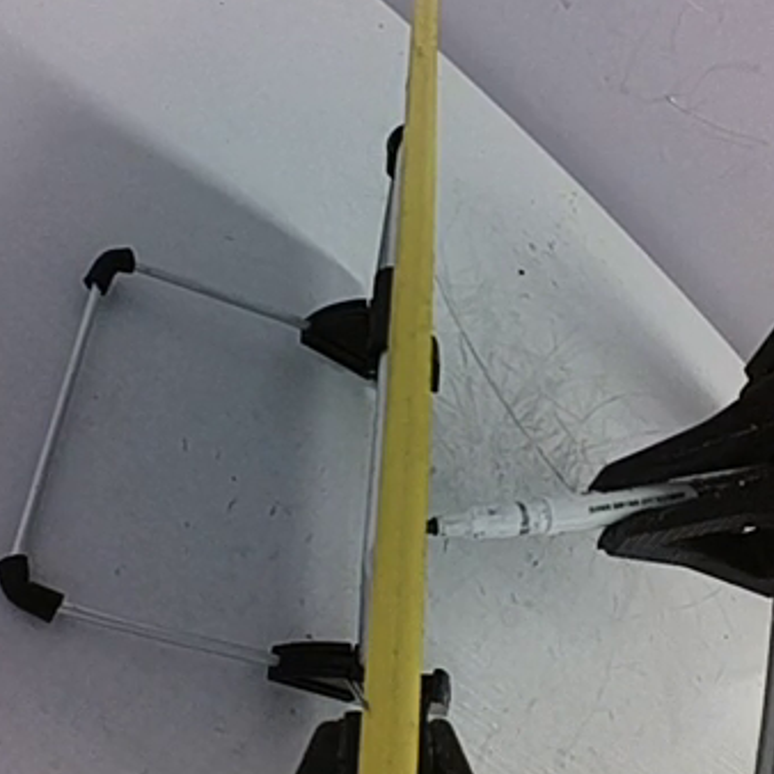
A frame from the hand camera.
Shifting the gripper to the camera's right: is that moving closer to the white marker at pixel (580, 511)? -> Yes
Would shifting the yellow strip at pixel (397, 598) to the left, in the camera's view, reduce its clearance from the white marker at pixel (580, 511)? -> No
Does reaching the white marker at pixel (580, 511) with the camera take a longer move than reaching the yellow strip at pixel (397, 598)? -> Yes
